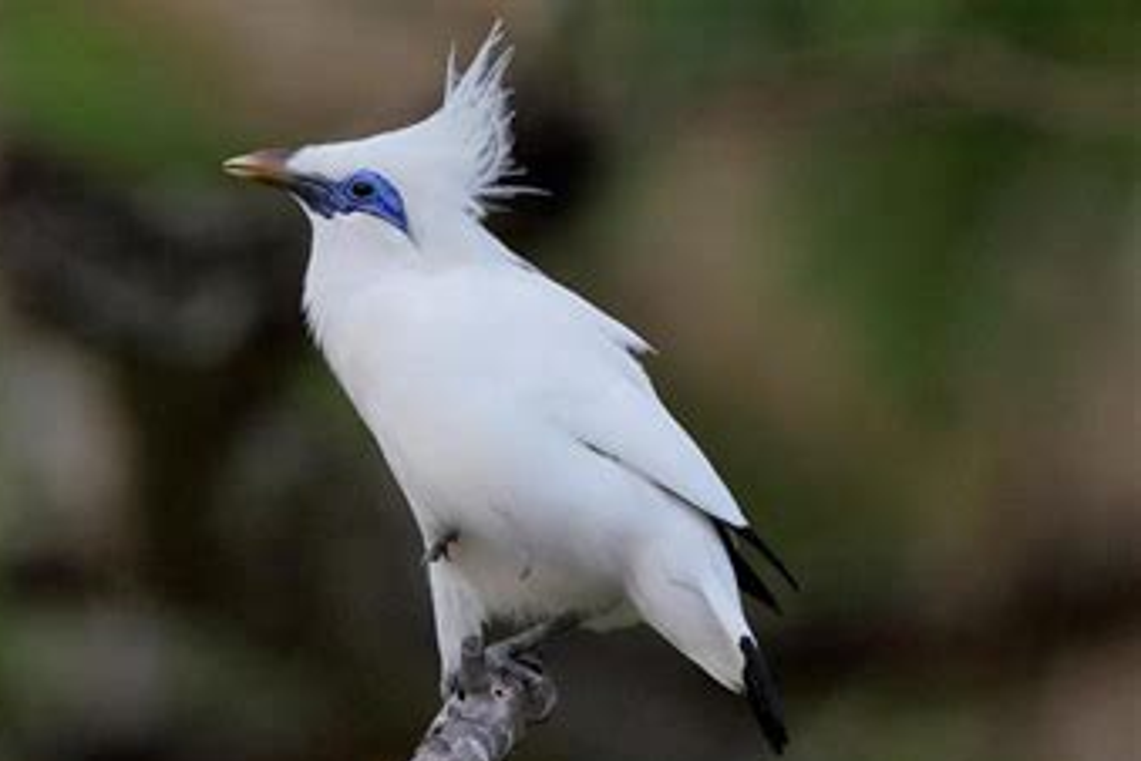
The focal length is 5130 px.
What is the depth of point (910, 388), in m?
2.03
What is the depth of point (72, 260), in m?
2.13
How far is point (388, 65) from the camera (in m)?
2.08
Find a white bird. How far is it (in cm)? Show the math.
Pixel: (509, 399)
Endpoints: (341, 143), (779, 749)
Size in the image = sqrt((779 - 341)**2 + (749 - 143)**2) = 748 px
Actual size ~ 21.5 cm
Distance = focal length * actual size / size in the image = 5130 * 21.5 / 748 = 147.5 cm
